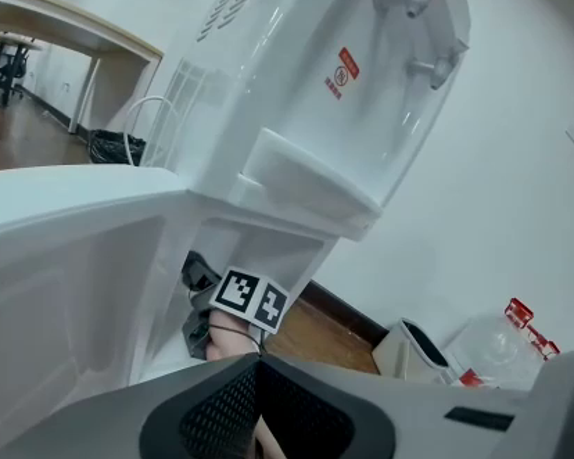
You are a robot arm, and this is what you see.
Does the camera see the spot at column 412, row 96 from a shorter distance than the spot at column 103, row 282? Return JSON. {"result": false}
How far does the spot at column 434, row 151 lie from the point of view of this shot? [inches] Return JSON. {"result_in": 26.4}
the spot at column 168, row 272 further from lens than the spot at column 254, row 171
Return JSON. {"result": true}
